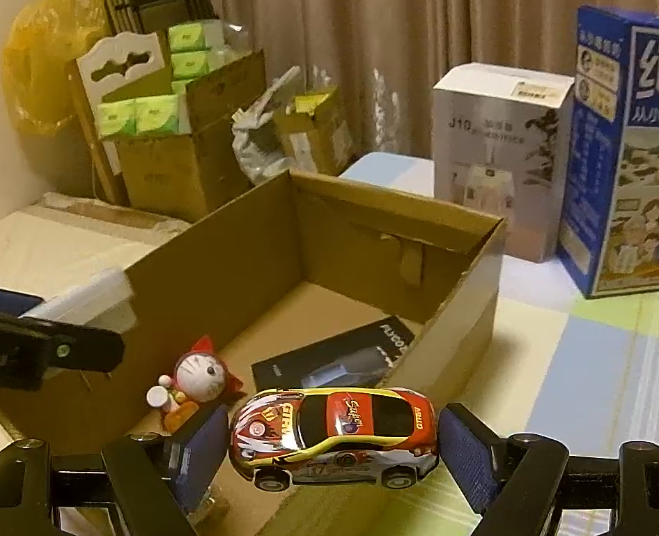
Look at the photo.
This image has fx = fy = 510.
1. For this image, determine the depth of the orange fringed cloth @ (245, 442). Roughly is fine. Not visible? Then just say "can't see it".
can't see it
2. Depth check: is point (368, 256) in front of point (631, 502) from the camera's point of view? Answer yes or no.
No.
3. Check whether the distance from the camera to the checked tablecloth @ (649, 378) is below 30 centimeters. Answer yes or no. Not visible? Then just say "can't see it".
No.
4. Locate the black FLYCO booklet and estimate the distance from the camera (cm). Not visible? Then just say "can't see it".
(343, 357), 39 centimeters
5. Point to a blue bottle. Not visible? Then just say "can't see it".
can't see it
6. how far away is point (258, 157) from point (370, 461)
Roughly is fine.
Around 116 centimeters.
